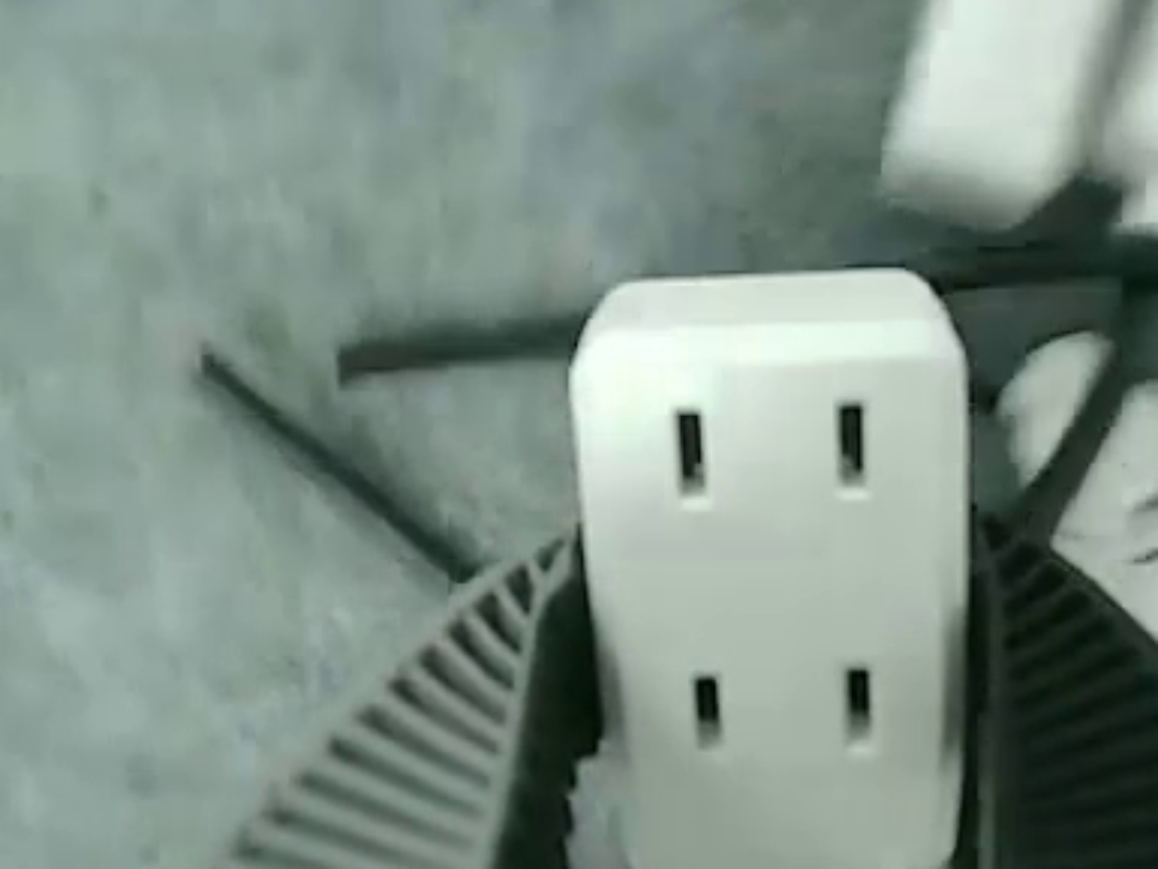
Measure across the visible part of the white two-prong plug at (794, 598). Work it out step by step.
Real span ≈ 2.9 cm
Endpoints: (594, 608), (963, 590)
Span in the image = √((963 - 594)² + (608 - 590)²) = 369 px
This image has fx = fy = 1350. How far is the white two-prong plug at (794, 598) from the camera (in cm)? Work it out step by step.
Distance = focal length × real span / span in the image = 1350 × 2.9 / 369 = 10.6 cm
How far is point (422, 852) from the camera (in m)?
0.082
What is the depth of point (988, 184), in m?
0.166
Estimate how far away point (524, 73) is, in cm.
18.1
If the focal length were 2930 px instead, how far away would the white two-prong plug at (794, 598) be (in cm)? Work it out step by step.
Distance = focal length × real span / span in the image = 2930 × 2.9 / 369 = 23.0 cm
